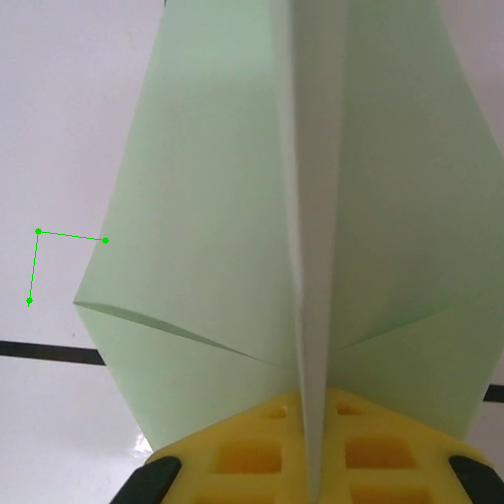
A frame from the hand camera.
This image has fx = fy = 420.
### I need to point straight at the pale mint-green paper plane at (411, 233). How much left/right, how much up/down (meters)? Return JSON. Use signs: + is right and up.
{"right_m": 0.020, "up_m": 0.038}

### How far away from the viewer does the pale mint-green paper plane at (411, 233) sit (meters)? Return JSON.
{"estimate_m": 0.087}

